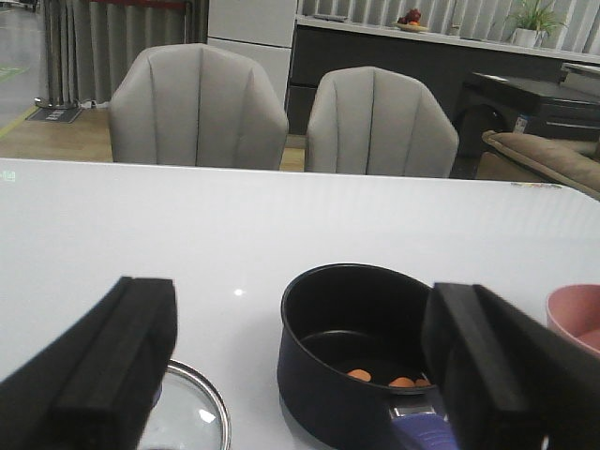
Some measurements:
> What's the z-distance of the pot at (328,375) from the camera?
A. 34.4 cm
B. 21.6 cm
A.
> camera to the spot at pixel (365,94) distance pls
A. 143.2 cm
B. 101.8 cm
A.
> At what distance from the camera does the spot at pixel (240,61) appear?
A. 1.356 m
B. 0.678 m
A.
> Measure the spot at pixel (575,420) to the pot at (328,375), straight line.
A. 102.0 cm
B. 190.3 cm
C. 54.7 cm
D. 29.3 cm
D.
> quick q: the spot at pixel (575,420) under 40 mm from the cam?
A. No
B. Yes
A.
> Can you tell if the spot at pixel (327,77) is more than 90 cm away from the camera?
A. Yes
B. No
A.
